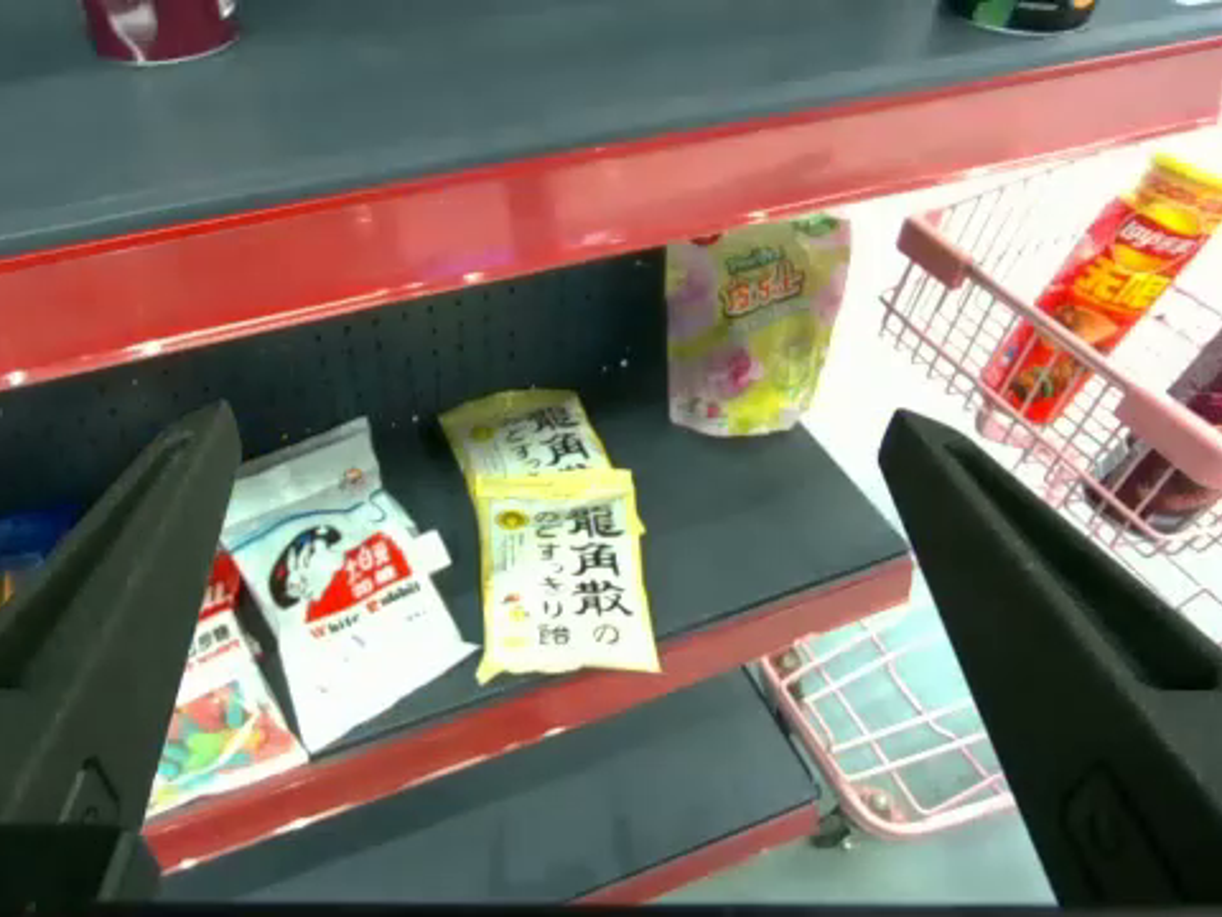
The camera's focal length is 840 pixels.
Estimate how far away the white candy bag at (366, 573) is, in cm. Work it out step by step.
Actual size ≈ 14.2 cm
Edge pixels: (262, 615), (439, 544)
Size in the image = √((439 - 262)² + (615 - 544)²) = 191 px
Depth = focal length × actual size / size in the image = 840 × 14.2 / 191 = 62.5 cm
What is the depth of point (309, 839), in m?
0.909
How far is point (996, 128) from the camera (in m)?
0.358
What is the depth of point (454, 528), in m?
0.699
